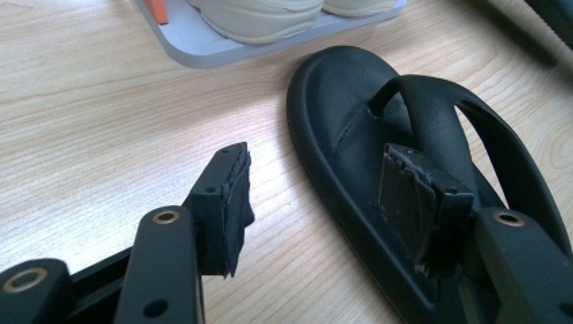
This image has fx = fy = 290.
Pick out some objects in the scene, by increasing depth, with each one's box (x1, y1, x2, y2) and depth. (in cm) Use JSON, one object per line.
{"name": "gray plastic tray", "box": [136, 0, 407, 69], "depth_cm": 18.7}
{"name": "black flip-flop sandal", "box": [286, 47, 572, 323], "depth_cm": 19.4}

